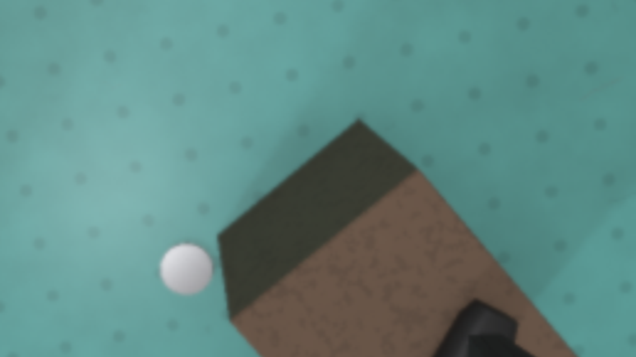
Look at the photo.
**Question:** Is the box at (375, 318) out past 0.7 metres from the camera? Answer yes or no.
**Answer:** No.

